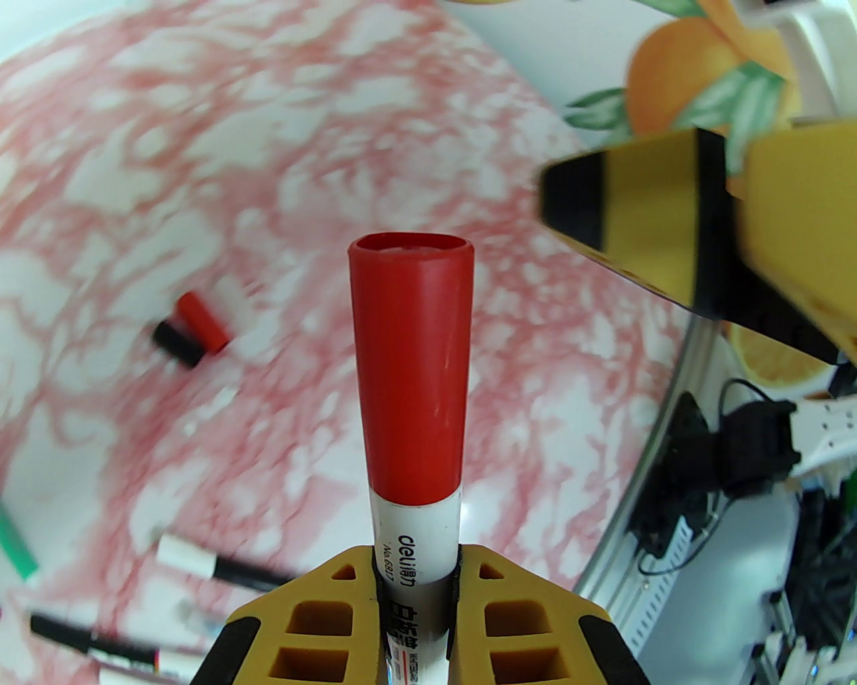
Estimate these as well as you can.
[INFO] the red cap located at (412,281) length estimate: 1.6 inches
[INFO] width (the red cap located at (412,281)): 0.6 inches
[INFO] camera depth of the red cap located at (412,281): 2.0 inches
